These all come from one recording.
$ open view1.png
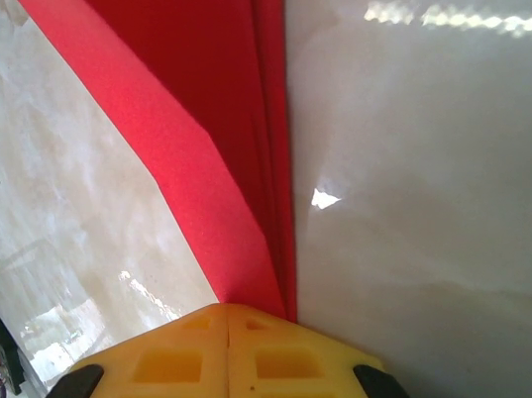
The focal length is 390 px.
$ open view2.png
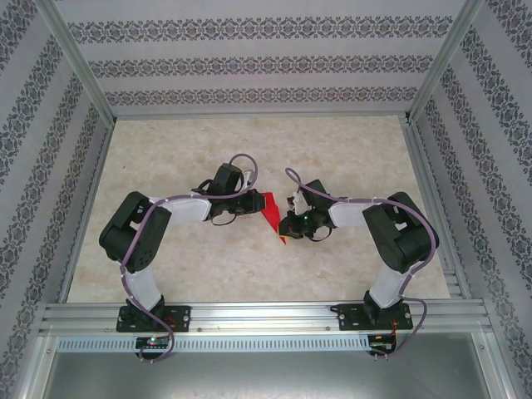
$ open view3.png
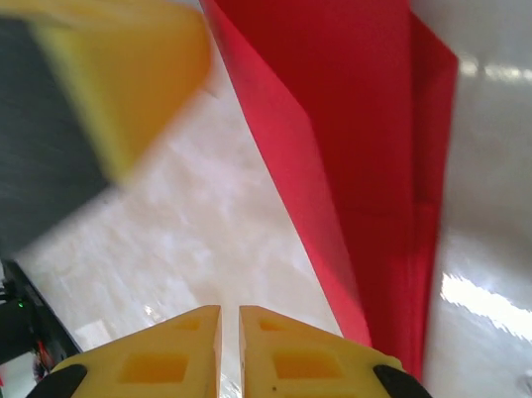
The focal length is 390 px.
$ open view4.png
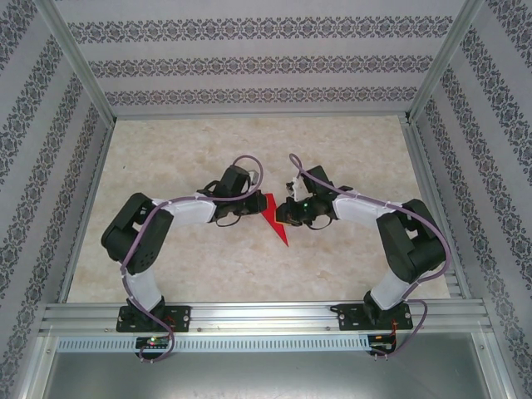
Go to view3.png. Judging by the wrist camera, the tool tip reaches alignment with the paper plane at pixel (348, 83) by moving up.
